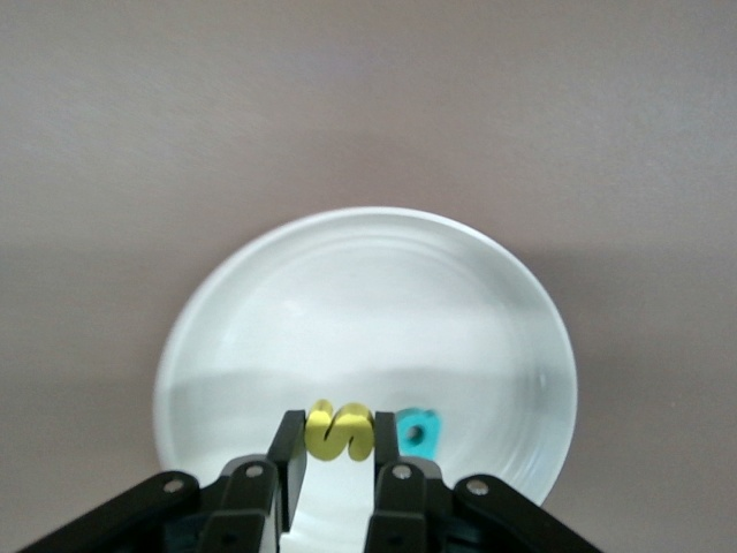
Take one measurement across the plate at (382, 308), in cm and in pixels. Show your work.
Real size ≈ 19.0 cm
Opposite edges: (168, 338), (574, 361)
Size in the image = sqrt((574 - 168)^2 + (361 - 338)^2) = 407 px
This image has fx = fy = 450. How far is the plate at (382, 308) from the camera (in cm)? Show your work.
Depth = focal length * real size / size in the image = 450 * 19.0 / 407 = 21.0 cm
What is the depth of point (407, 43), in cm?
20.6
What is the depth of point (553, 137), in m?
0.218
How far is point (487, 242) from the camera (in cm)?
20.0
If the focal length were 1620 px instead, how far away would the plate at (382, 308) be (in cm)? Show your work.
Depth = focal length * real size / size in the image = 1620 * 19.0 / 407 = 75.6 cm
